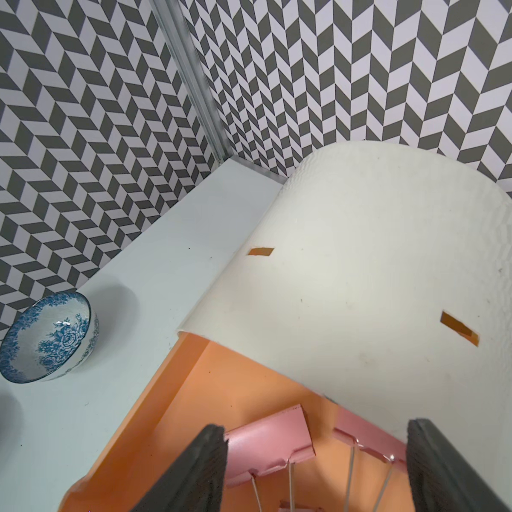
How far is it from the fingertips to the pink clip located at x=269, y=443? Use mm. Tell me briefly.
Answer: Right now, the pink clip located at x=269, y=443 is 79 millimetres from the gripper tips.
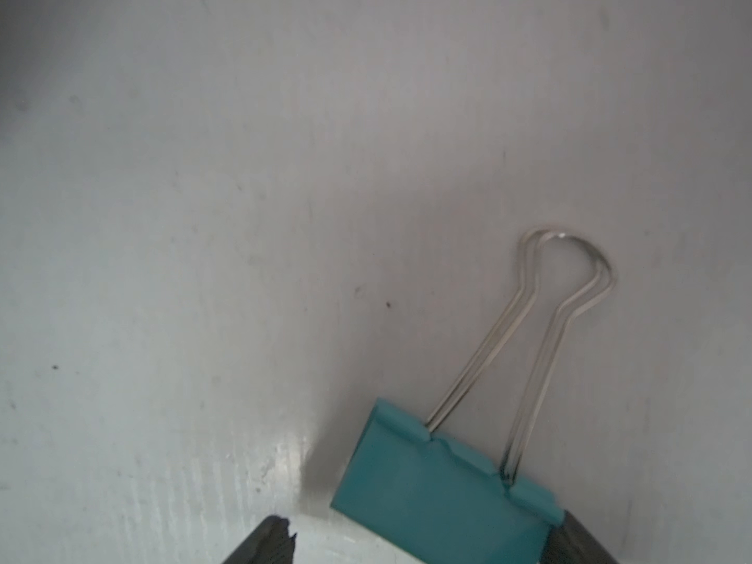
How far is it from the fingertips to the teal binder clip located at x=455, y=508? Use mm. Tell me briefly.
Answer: Right now, the teal binder clip located at x=455, y=508 is 18 millimetres from the gripper tips.
